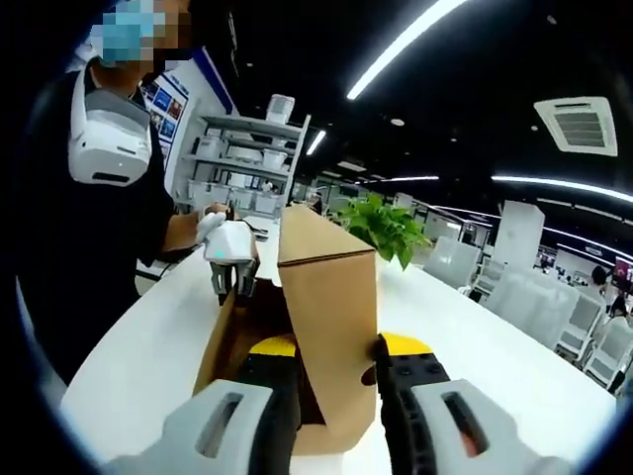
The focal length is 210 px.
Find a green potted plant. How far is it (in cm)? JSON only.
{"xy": [388, 228], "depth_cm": 71.5}
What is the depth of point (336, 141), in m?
4.371
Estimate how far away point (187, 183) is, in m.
2.260
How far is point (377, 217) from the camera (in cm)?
72.9
